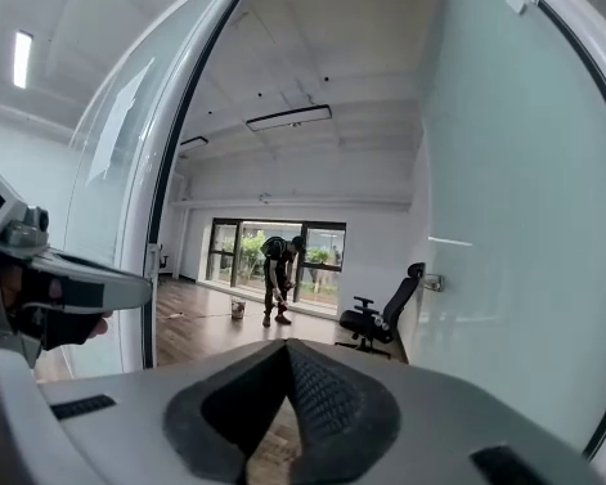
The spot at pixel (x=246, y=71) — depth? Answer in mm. 2179 mm
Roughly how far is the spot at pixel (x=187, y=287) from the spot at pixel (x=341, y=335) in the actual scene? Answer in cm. 371.5 cm
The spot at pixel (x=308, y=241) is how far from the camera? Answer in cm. 418.5 cm
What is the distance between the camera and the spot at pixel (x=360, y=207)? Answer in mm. 3466 mm
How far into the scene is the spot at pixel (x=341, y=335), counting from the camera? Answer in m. 2.798 m
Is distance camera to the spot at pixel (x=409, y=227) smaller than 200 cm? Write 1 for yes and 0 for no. 0
